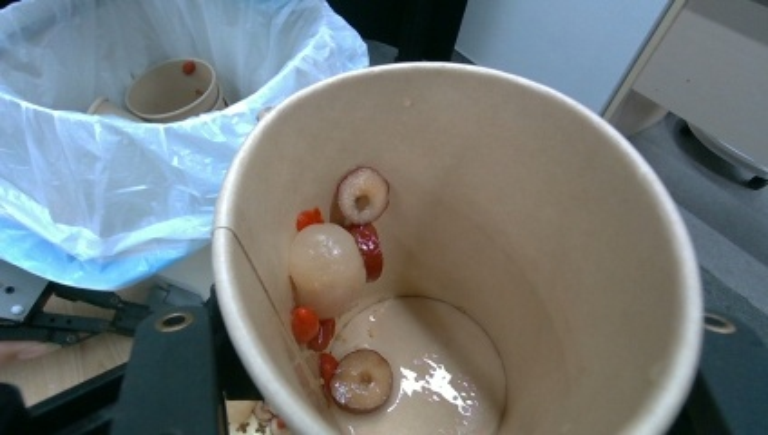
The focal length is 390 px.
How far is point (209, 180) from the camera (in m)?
0.20
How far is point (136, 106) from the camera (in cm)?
32.8
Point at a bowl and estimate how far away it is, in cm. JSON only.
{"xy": [582, 276], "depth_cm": 9.1}
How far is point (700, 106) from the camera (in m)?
1.18
